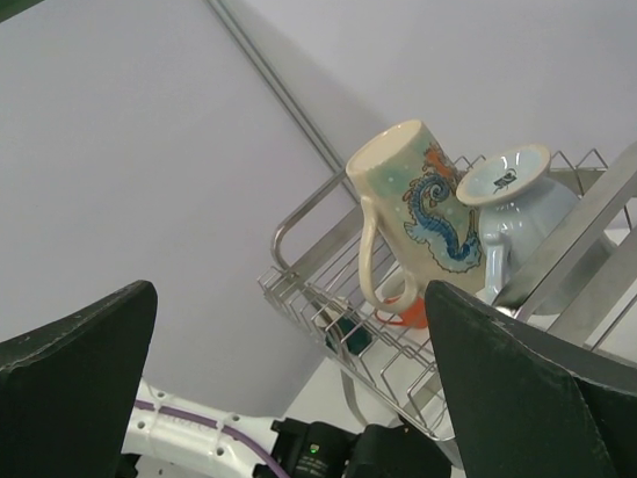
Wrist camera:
distance from camera to pixel (500, 188): 31.7 cm
range to pixel (572, 226): 25.7 cm
depth reading for pixel (28, 461): 7.8 cm
nearer of pixel (156, 229) and pixel (486, 408): Pixel (486, 408)
pixel (200, 186) depth value: 96.2 cm
